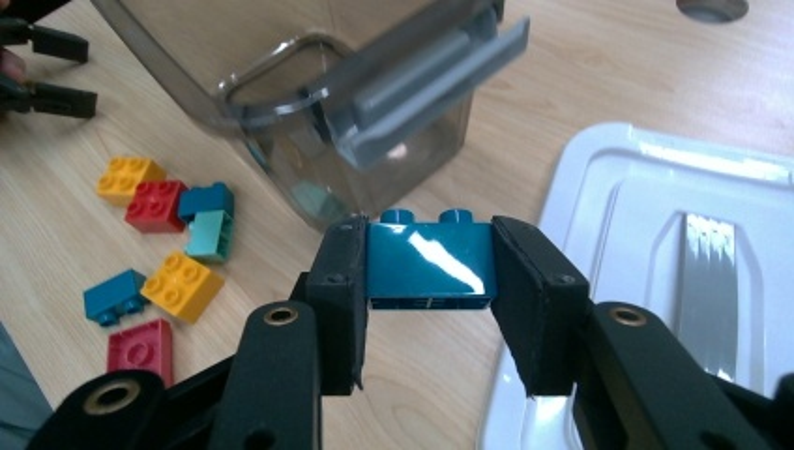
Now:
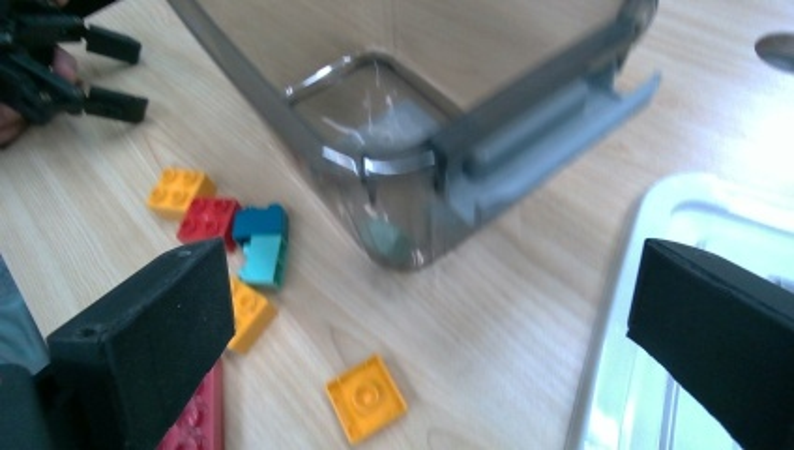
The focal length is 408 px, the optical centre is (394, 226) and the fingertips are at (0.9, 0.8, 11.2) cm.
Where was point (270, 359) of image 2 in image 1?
[217, 325]
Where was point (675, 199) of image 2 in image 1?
[593, 147]
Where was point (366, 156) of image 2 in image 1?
[246, 109]
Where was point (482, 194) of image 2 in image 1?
[359, 135]
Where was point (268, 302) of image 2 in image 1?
[212, 273]
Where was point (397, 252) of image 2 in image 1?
[328, 213]
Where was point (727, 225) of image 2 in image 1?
[643, 169]
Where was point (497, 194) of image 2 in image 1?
[371, 133]
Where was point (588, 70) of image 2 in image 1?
[466, 19]
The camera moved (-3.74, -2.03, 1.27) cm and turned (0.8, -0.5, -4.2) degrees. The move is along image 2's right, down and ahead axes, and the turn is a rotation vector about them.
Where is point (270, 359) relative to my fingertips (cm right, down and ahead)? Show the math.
Same point in image 1: (217, 325)
Lens distortion: small
Corrected for the turn = (217, 325) rotated by (-0.8, 0.5, 4.2) degrees = (214, 318)
Parallax in x = 214 − 270 = -56 px
Pixels from centre = 214 − 394 = -180 px
Depth = (focal length × move right − pixels from centre × move ahead) / parallax = (408 × (-3.74) − (-180) × 1.27) / (-56) = (-1525.92 − (-228.6)) / (-56) = -1297.32 / (-56) = 23.2 cm
Right of the camera = (x − centre x) × depth / focal length = (270 − 394) × 23.2 / 408 = -7.1 cm
Down from the camera = (y − centre y) × depth / focal length = (359 − 226) × 23.2 / 408 = 7.6 cm
From the fingertips = (right, down, depth) − fingertips = (-7.1, 7.6, 23.2) − (0.9, 0.8, 11.2) = (-8.0, 6.8, 12.0) cm
Is that point where the fingertips would close? no
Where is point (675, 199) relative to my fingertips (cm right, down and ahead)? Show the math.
Same point in image 1: (593, 147)
Lens distortion: small
Corrected for the turn = (593, 147) rotated by (-0.8, 0.5, 4.2) degrees = (602, 167)
Parallax in x = 602 − 675 = -73 px
Pixels from centre = 602 − 394 = 208 px
Depth = (focal length × move right − pixels from centre × move ahead) / parallax = (408 × (-3.74) − 208 × 1.27) / (-73) = (-1525.92 − 264.16) / (-73) = -1790.08 / (-73) = 24.5 cm
Right of the camera = (x − centre x) × depth / focal length = (675 − 394) × 24.5 / 408 = 16.9 cm
Down from the camera = (y − centre y) × depth / focal length = (199 − 226) × 24.5 / 408 = -1.6 cm
From the fingertips = (right, down, depth) − fingertips = (16.9, -1.6, 24.5) − (0.9, 0.8, 11.2) = (16.0, -2.4, 13.3) cm
Is that point where the fingertips would close? no
